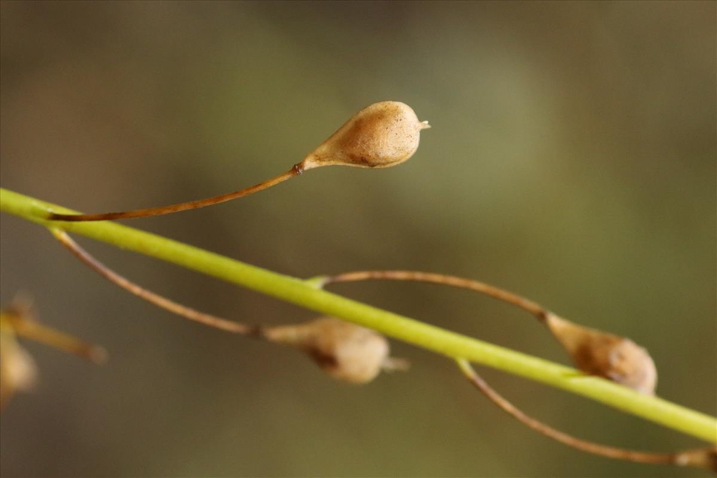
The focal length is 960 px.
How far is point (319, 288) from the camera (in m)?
0.07
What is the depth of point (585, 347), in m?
0.07
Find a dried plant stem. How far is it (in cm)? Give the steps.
Position in the image: (180, 205)
Edges: (46, 218), (300, 172)
Apparent size = √((300 − 46)² + (218 − 172)²) = 258 px
True size ≈ 1.5 cm
Distance = focal length × true size ÷ apparent size = 960 × 1.5 ÷ 258 = 5.6 cm
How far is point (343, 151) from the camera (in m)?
0.06
